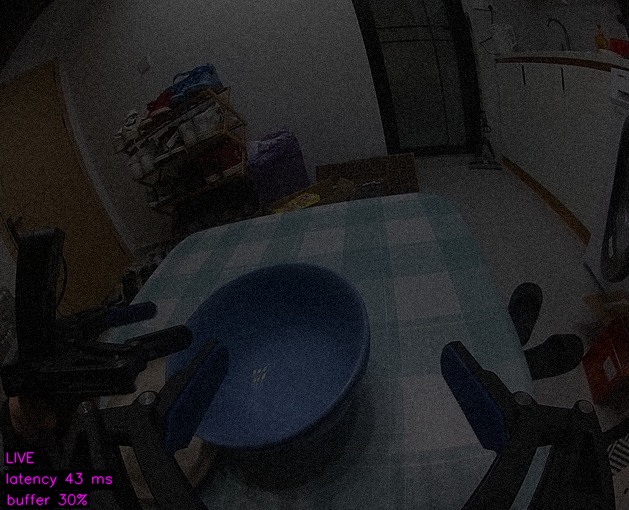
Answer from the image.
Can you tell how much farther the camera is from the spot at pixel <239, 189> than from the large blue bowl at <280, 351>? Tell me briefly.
Roughly 117.3 centimeters farther from the camera.

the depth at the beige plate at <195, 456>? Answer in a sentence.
I'd estimate 16.1 centimeters.

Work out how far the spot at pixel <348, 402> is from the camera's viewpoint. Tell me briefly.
Somewhere near 14.5 centimeters.

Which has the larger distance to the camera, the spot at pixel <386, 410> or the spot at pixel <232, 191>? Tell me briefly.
Looks like the spot at pixel <232, 191>.

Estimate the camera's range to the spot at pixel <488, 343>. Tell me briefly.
Around 22.5 centimeters.

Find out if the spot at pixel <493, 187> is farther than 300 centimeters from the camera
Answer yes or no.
no

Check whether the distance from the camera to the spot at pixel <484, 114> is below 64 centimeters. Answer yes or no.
no

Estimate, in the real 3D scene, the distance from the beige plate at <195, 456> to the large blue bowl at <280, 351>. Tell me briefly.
About 13.8 centimeters.

